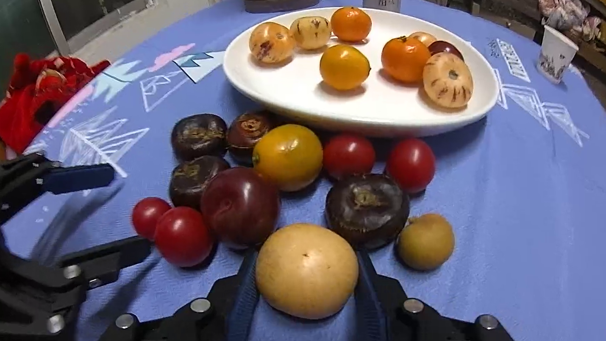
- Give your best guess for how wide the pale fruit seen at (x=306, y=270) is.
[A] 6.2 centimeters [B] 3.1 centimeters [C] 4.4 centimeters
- C
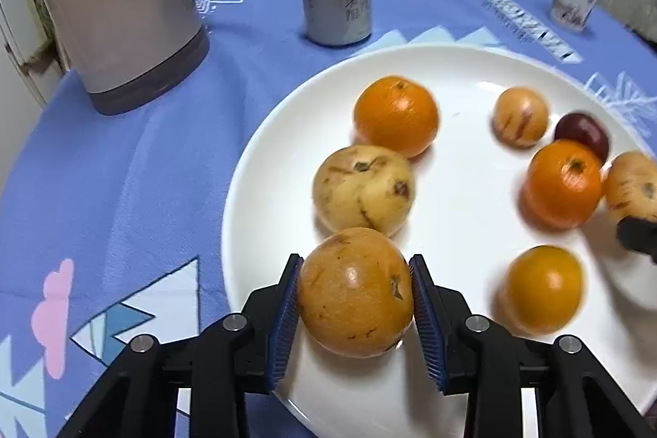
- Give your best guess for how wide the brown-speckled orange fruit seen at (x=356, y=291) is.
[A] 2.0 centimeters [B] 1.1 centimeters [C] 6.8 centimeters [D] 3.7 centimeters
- D
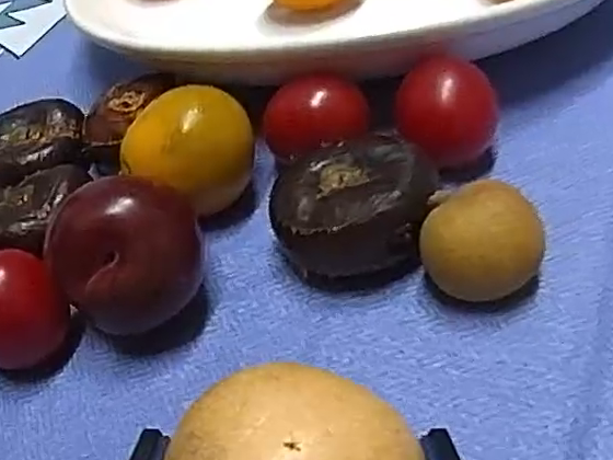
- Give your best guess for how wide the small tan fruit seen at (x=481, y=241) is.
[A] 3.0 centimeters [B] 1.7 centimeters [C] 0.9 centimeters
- A
